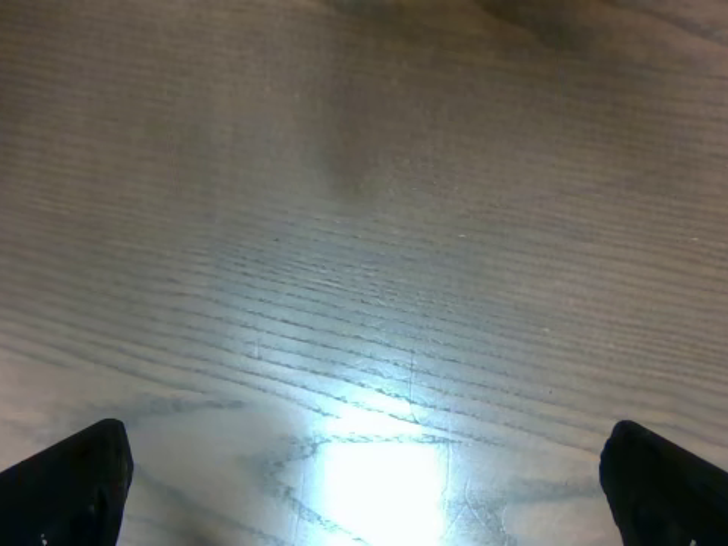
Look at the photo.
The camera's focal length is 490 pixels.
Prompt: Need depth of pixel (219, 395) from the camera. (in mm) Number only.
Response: 242

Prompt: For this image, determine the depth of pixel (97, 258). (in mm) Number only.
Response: 231

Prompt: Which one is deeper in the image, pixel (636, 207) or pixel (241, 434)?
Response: pixel (241, 434)

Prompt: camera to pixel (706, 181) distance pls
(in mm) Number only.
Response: 208

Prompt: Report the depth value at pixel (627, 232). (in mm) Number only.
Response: 215

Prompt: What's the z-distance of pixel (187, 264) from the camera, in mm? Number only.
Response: 229

